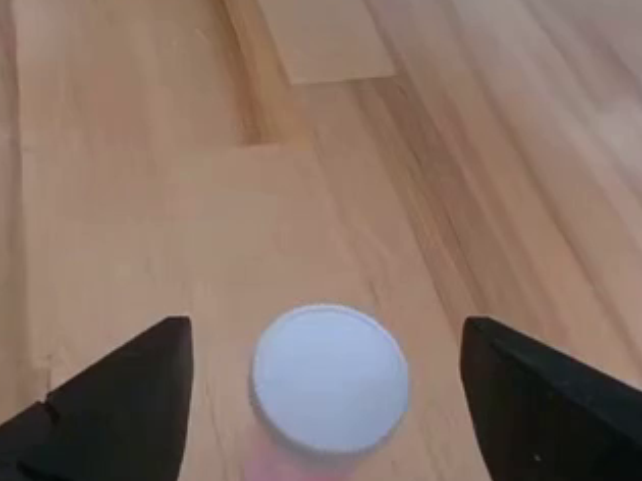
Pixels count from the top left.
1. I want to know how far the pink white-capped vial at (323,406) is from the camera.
The depth is 0.103 meters.
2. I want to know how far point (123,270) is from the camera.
The depth is 0.183 meters.
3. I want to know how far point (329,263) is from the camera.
The depth is 0.195 meters.
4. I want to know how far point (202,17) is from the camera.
The depth is 0.249 meters.
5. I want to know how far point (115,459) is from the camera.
The depth is 0.068 meters.
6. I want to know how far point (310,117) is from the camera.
The depth is 0.228 meters.
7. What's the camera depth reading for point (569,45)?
Depth: 0.271 meters.
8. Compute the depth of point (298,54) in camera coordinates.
The camera is 0.245 meters from point (298,54).
